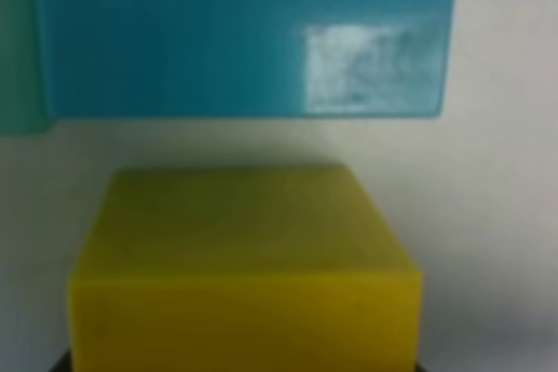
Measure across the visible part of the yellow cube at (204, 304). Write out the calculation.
True size ≈ 4.1 cm
Endpoints: (69, 304), (420, 304)
Apparent size = 420 − 69 = 351 px
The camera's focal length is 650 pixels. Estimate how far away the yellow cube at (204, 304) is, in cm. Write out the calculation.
Distance from the camera = focal length × true size / apparent size = 650 × 4.1 / 351 = 7.6 cm
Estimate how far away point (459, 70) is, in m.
0.107
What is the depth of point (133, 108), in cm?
6.4
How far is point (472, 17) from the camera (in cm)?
10.4
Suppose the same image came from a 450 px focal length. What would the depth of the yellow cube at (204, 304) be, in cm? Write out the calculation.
Distance from the camera = focal length × true size / apparent size = 450 × 4.1 / 351 = 5.3 cm
